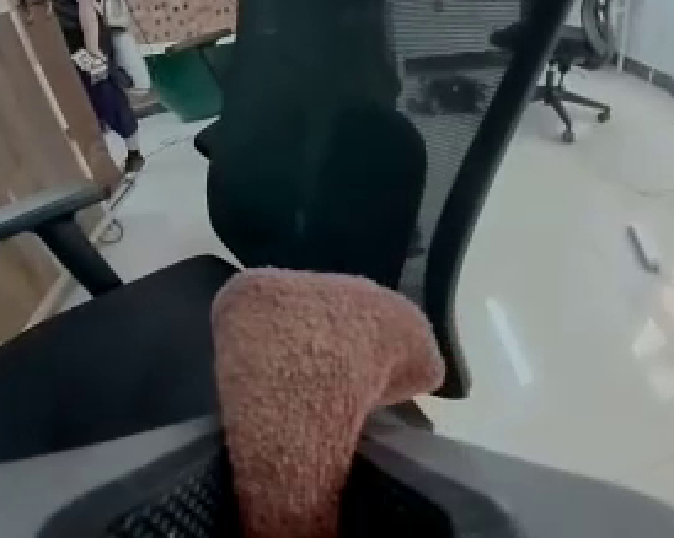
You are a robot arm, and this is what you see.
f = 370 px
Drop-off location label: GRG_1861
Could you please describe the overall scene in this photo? The photo shows an indoor space with a shiny, pale floor and black office chairs. A fuzzy pinkish-brown cloth is at the gripper in the foreground, in front of the nearest chair. Part of a person can be seen in the background at the upper left.
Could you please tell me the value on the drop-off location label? GRG_1861
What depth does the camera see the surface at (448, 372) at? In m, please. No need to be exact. 0.34 metres
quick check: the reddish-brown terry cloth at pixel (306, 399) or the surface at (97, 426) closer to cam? the reddish-brown terry cloth at pixel (306, 399)
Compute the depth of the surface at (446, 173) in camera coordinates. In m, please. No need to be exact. 0.32 metres
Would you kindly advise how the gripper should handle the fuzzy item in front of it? Hold it with a gentle but secure grip, as it is soft and could slip or snag on the chair.
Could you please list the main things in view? In view are a fuzzy cloth, a black office chair, another wheeled chair, a green object, part of a person and a glossy floor.
